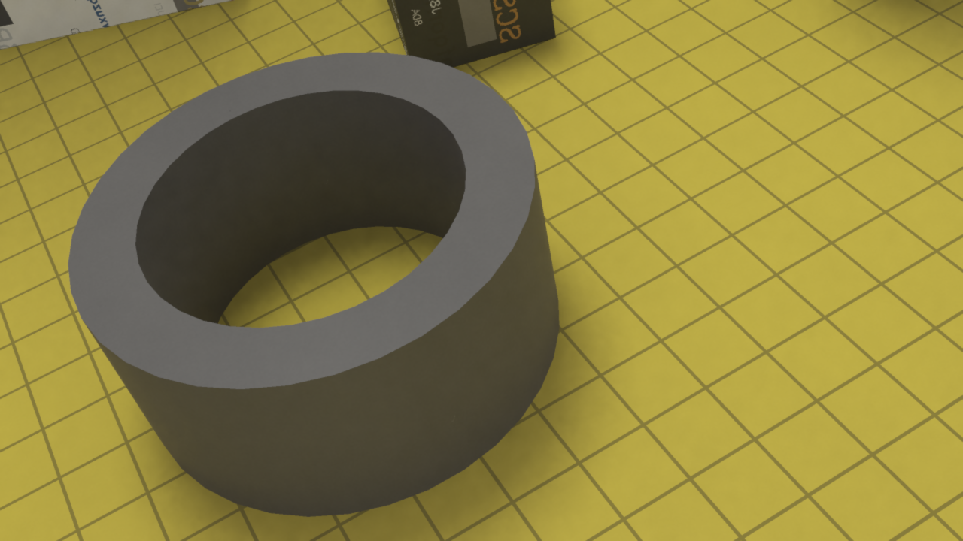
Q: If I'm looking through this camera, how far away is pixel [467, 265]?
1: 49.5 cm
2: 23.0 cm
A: 2: 23.0 cm
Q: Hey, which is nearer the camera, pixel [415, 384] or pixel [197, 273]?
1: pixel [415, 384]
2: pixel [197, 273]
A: 1: pixel [415, 384]
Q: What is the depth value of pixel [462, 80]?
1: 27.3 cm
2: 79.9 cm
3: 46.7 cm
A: 1: 27.3 cm
